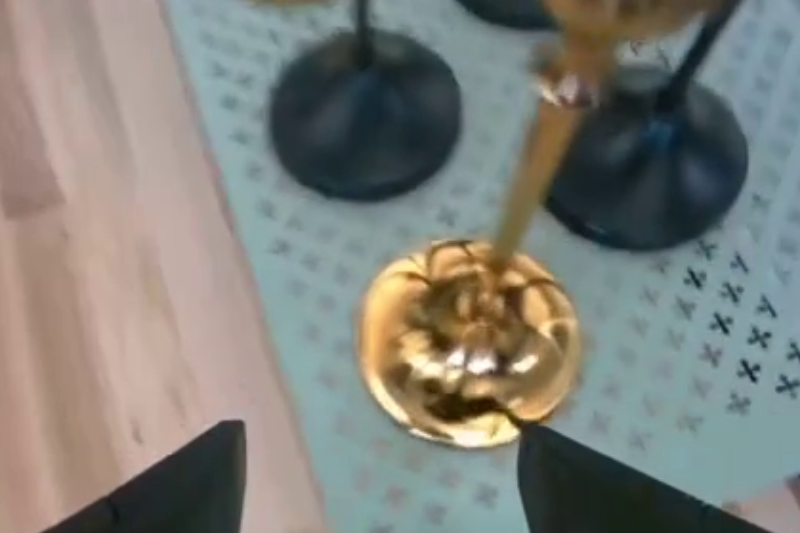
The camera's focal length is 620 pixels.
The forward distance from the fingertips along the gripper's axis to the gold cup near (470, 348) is 7.0 cm.
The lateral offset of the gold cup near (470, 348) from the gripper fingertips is 3.1 cm to the right.
